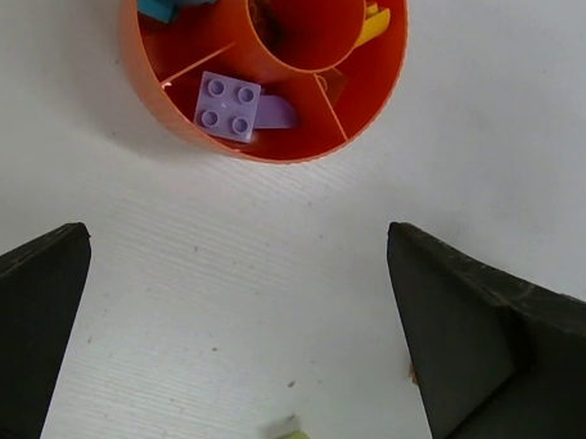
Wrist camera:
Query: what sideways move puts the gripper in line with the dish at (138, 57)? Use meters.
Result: left 0.049 meters
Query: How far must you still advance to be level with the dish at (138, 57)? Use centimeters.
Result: 11.5 centimeters
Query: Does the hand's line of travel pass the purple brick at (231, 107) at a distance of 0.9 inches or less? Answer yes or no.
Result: no
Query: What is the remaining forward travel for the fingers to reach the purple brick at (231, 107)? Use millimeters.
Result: 111 millimeters
